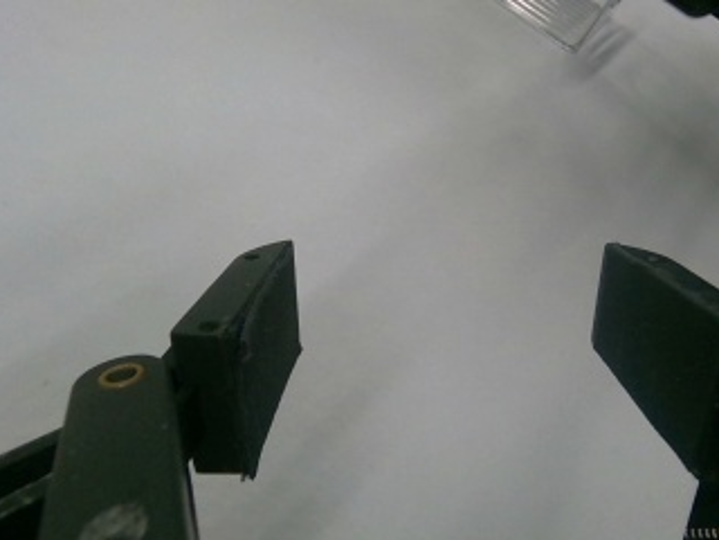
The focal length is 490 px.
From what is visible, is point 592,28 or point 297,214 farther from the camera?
point 592,28

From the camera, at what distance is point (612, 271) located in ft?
0.329

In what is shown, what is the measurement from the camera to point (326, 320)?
176mm

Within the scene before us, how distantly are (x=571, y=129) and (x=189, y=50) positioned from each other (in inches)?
8.28

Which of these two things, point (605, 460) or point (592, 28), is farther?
point (592, 28)

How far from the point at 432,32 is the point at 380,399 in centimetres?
23.2

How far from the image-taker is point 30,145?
0.185m

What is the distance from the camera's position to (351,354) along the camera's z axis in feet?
0.563

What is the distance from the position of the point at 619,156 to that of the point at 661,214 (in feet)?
0.142

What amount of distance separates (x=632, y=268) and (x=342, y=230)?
12.5cm

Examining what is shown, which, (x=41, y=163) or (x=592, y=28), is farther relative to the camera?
(x=592, y=28)

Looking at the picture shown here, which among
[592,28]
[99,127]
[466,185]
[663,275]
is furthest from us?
[592,28]

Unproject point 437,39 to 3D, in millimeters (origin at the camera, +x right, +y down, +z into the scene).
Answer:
(47, -140, 292)

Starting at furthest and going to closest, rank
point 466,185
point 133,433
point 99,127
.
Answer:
point 466,185
point 99,127
point 133,433

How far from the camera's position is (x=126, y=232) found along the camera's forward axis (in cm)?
17.6

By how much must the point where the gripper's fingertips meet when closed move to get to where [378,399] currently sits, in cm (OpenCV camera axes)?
(-1.2, 4.2, 5.5)

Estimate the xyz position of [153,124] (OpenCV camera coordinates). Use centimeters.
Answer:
(-8.3, -5.9, 20.4)

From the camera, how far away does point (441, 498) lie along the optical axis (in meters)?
0.153

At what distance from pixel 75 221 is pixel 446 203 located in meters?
0.145

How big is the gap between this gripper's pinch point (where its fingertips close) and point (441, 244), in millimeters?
100

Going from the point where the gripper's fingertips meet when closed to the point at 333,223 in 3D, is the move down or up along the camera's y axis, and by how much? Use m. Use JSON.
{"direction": "up", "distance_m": 0.021}

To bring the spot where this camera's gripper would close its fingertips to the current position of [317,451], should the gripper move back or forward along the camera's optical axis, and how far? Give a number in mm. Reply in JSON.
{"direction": "forward", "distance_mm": 42}

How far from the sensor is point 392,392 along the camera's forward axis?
16.8cm

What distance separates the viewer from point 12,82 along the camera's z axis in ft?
0.652

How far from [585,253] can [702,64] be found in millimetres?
276

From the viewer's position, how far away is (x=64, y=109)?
7.78 inches

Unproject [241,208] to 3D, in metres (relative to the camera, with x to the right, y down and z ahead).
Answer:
(-0.045, -0.024, 0.193)
